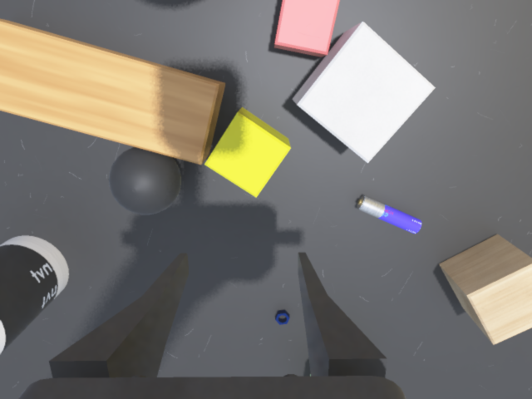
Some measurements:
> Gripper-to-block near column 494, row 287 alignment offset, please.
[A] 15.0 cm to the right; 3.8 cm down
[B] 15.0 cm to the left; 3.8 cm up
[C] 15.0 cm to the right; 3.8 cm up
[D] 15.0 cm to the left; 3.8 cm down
A
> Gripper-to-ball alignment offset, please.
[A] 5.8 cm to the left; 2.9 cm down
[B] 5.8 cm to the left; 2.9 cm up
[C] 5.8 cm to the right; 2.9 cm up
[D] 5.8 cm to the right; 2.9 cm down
B
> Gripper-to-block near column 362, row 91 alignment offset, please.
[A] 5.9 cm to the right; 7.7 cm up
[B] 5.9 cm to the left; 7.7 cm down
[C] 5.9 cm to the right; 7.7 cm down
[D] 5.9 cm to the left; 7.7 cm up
A
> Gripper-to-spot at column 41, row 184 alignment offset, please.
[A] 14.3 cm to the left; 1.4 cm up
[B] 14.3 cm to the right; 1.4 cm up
A
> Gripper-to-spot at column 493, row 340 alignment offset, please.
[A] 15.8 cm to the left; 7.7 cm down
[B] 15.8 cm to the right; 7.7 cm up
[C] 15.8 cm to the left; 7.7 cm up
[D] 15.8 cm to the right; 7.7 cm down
D
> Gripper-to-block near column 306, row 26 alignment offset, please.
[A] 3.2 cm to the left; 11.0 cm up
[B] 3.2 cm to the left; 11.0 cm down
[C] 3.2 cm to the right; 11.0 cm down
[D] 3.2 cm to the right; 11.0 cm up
D
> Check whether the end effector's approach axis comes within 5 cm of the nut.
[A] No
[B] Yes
A
